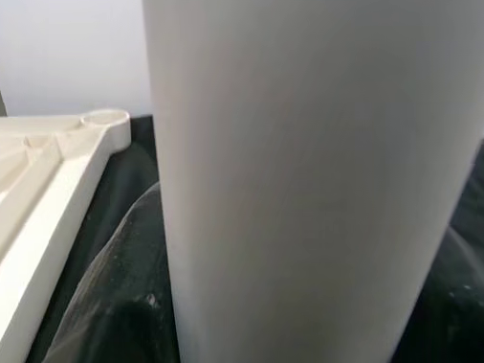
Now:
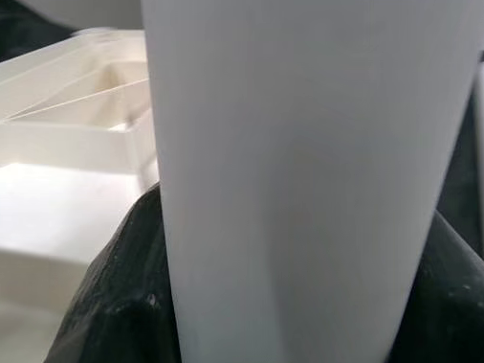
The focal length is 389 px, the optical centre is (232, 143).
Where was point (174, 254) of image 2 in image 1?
moved
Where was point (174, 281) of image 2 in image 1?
moved
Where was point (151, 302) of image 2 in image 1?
on the gripper
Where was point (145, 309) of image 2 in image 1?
on the gripper
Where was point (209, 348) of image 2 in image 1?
moved
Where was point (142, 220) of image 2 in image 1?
on the gripper
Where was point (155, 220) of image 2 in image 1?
on the gripper
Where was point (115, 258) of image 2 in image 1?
on the gripper
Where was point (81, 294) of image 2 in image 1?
on the gripper
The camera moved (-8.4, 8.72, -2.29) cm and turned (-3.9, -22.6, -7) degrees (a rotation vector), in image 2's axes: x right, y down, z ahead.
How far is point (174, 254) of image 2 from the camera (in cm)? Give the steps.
In image 1: it moved, so can't triangulate
Depth by eye ≈ 6.0 cm
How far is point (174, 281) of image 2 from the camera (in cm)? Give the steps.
In image 1: it moved, so can't triangulate
Depth by eye ≈ 6.0 cm
